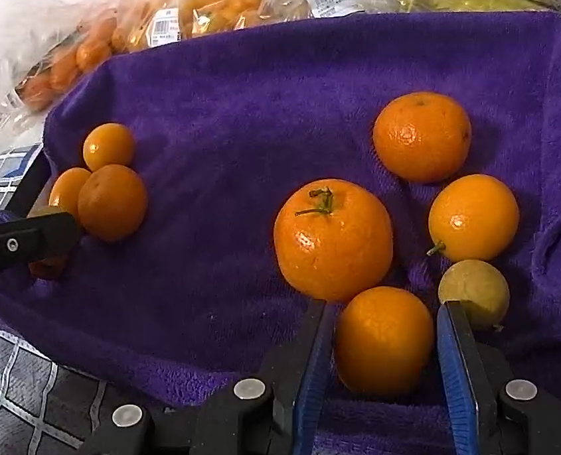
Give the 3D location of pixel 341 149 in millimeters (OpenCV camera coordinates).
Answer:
(29, -38, 195)

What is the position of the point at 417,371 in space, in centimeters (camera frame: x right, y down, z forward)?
(3.8, 4.2, 10.8)

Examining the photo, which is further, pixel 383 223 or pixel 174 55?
pixel 174 55

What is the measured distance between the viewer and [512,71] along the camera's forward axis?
0.177 meters

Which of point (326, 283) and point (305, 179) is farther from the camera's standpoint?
point (305, 179)

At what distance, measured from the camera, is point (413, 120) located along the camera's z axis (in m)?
0.153

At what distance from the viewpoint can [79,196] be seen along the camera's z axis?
205mm

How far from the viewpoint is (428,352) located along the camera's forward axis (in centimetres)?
10.9

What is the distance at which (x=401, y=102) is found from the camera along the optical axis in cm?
16.1

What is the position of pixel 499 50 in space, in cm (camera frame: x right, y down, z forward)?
(11.2, -9.5, 17.9)

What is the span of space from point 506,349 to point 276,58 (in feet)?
0.682

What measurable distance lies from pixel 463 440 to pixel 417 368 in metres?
0.039

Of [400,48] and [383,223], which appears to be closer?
[383,223]

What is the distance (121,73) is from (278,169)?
0.175 meters

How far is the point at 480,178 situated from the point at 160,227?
0.508 feet

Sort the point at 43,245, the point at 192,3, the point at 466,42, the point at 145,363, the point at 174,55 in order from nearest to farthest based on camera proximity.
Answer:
the point at 145,363, the point at 43,245, the point at 466,42, the point at 174,55, the point at 192,3

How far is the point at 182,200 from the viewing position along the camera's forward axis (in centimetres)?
21.4

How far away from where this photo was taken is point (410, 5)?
21.9 centimetres

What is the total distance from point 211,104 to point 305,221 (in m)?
0.155

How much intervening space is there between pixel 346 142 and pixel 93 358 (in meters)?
0.150

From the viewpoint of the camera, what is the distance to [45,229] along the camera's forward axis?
6.43 inches

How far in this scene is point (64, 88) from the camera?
38.1 cm

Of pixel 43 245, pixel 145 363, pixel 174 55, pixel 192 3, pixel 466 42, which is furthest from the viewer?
pixel 192 3
